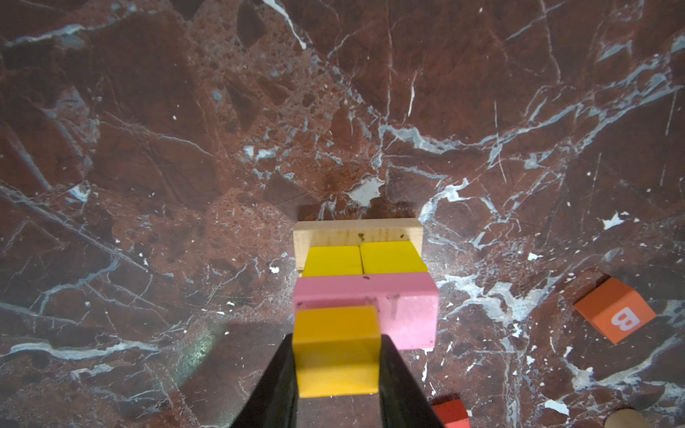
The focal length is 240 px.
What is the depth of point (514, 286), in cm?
16.7
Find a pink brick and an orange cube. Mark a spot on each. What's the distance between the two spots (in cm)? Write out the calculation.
Pink brick: pixel (404, 307), depth ≈ 9.9 cm
Orange cube: pixel (335, 348), depth ≈ 8.3 cm
Offset in the image plane ≈ 2.9 cm
Depth offset = 9.9 - 8.3 = 1.6 cm
Distance = sqrt(offset in the image plane^2 + depth offset^2) = sqrt(2.9^2 + 1.6^2) = 3.3 cm
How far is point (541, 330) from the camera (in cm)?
17.9
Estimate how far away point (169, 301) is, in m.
0.170
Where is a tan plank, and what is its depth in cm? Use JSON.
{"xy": [356, 231], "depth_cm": 13.8}
